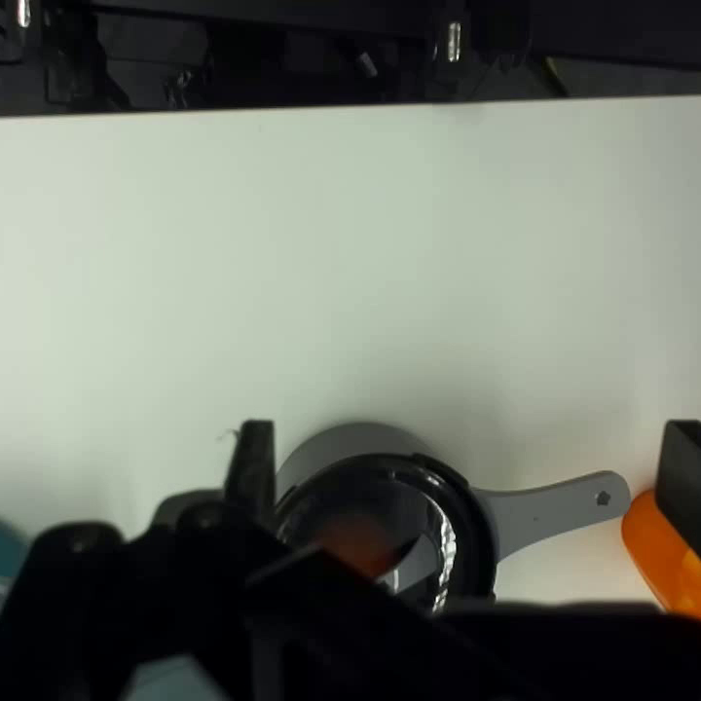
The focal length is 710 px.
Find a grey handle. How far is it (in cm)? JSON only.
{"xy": [541, 512], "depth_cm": 36.2}
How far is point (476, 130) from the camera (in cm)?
40.0
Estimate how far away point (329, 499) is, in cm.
34.3
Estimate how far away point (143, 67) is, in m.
1.059
